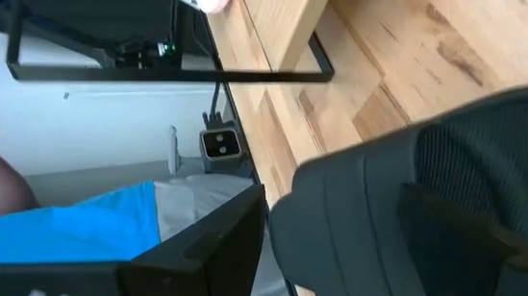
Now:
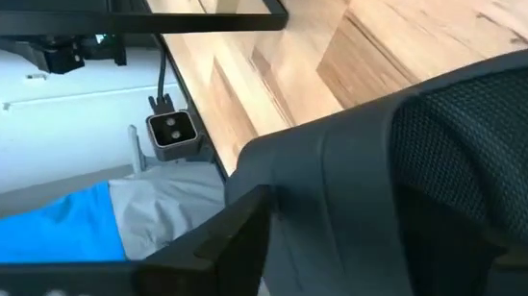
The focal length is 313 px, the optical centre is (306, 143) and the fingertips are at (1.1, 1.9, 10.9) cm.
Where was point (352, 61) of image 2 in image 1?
[382, 122]
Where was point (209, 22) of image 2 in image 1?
[271, 75]
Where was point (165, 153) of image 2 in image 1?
[212, 164]
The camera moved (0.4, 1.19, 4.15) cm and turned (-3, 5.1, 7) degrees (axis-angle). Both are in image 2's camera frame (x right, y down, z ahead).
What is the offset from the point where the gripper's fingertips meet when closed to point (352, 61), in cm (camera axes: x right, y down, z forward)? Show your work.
Same point in image 1: (382, 122)
Lens distortion: small
Corrected for the turn = (382, 122) rotated by (3, -5.1, -7) degrees = (349, 99)
Disparity in y = 99 - 61 = 38 px
Pixels from centre = 99 - 143 = -44 px
Depth = (focal length · move down - pixels from centre · move ahead) / disparity = (313 · 1.19 - (-44) · 4.15) / 38 = (372.47 - (-182.6)) / 38 = 555.07 / 38 = 14.6 cm
Right of the camera = (x - centre x) · depth / focal length = (352 - 306) · 14.6 / 313 = 2.1 cm
Down from the camera = (y - centre y) · depth / focal length = (61 - 143) · 14.6 / 313 = -3.8 cm
Offset = (right, down, depth) - fingertips = (2.1, -3.8, 14.6) - (1.1, 1.9, 10.9) = (1.0, -5.7, 3.7) cm
Between the fingers? no
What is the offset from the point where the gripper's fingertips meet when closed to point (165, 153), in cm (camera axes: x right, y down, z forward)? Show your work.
Same point in image 1: (212, 164)
Lens distortion: small
Corrected for the turn = (212, 164) rotated by (3, -5.1, -7) degrees = (184, 161)
Disparity in x = 184 - 165 = 19 px
Pixels from centre = 184 - 306 = -122 px
Depth = (focal length · move right - pixels from centre · move ahead) / disparity = (313 · 0.4 - (-122) · 4.15) / 19 = (125.2 - (-506.3)) / 19 = 631.5 / 19 = 33.2 cm
Right of the camera = (x - centre x) · depth / focal length = (165 - 306) · 33.2 / 313 = -15.0 cm
Down from the camera = (y - centre y) · depth / focal length = (153 - 143) · 33.2 / 313 = 1.1 cm
Offset = (right, down, depth) - fingertips = (-15.0, 1.1, 33.2) - (1.1, 1.9, 10.9) = (-16.1, -0.8, 22.3) cm
Between the fingers? no
